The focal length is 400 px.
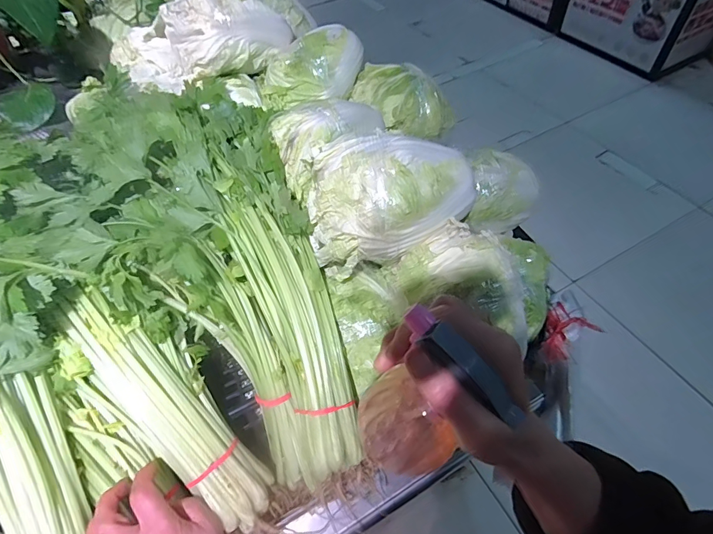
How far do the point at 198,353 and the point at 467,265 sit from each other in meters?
0.326

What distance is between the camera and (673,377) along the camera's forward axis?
58.79 inches

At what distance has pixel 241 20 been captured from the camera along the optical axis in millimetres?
593

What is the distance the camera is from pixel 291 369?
445mm

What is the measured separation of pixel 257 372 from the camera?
1.535ft

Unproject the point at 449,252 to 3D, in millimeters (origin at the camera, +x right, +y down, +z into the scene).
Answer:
(101, -16, 436)

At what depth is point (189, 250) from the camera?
1.360 ft

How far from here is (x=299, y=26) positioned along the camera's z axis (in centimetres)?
73.3

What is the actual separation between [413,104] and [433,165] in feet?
0.824

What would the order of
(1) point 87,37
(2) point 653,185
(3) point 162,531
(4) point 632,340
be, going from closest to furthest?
(3) point 162,531, (1) point 87,37, (4) point 632,340, (2) point 653,185

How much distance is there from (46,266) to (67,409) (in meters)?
0.155

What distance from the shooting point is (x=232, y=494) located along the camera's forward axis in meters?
0.420

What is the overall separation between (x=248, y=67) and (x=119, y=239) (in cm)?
37.7

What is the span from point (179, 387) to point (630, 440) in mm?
1661

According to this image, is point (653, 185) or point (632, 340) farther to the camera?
point (653, 185)

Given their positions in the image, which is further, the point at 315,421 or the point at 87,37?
the point at 87,37

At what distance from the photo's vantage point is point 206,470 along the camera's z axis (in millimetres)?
422

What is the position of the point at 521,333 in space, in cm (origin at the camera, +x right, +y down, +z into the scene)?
(19.0, 7.7, 46.4)

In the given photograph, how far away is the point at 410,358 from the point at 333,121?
37.8 cm

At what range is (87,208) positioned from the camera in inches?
16.65

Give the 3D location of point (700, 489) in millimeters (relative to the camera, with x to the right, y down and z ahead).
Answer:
(1191, 771, 1387)

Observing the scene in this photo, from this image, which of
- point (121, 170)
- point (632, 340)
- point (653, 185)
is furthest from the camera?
point (653, 185)
